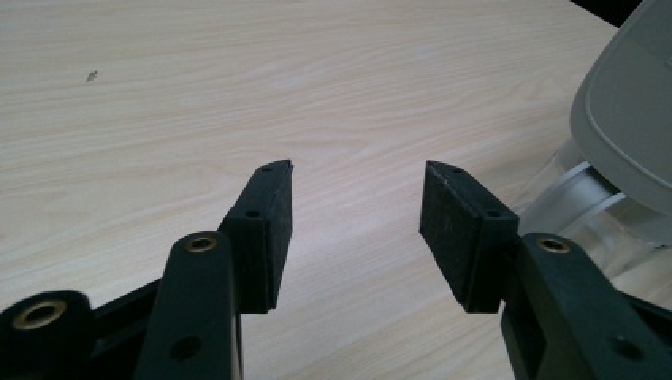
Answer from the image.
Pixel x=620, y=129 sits 14.2 centimetres from the camera.
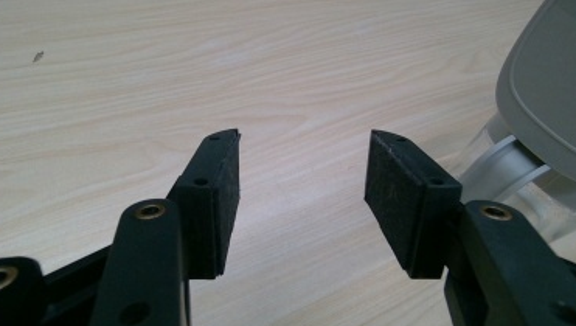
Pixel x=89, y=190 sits 21.3 centimetres from the camera.
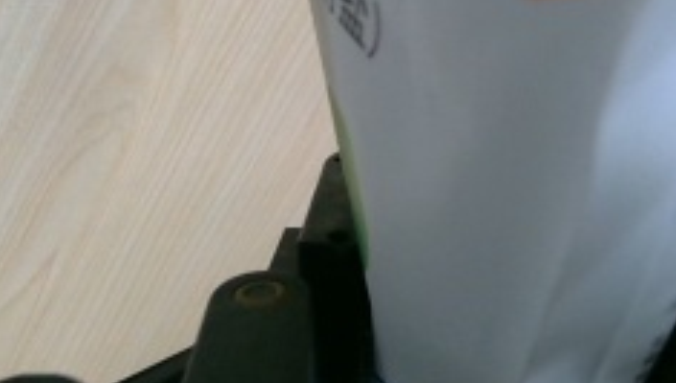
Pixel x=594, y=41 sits 4.3 centimetres from the camera.
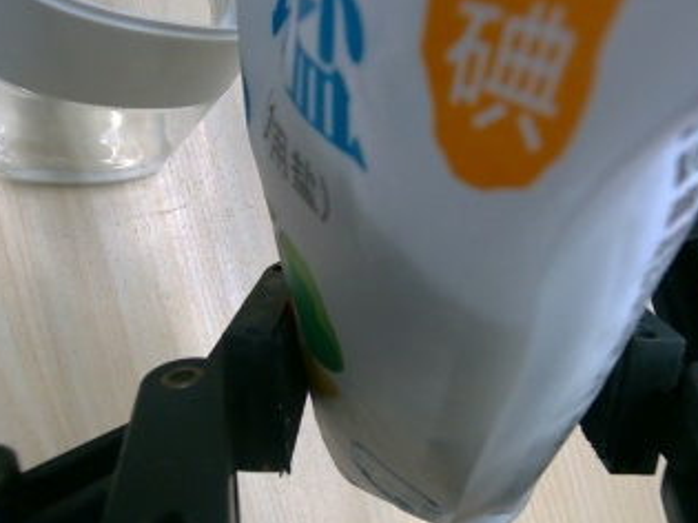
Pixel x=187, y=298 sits 20.1 centimetres from the camera.
